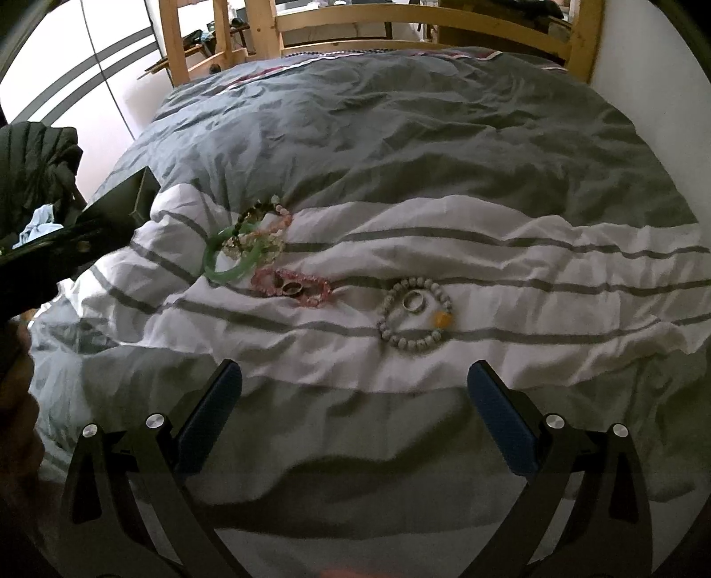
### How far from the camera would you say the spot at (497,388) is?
8.2 cm.

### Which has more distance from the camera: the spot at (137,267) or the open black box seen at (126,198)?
The open black box seen at (126,198).

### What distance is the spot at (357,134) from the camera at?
36.2 cm.

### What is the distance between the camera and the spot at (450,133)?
32.2 cm.

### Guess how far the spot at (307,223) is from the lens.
27.4 cm.

